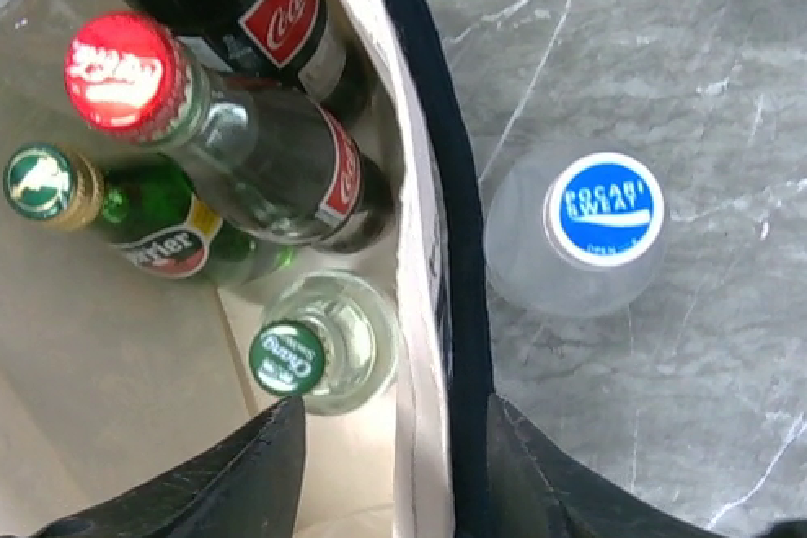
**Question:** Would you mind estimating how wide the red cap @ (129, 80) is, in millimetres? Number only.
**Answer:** 27

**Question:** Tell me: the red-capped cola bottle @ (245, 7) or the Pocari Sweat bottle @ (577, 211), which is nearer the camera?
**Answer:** Pocari Sweat bottle

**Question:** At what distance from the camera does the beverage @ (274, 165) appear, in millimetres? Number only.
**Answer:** 203

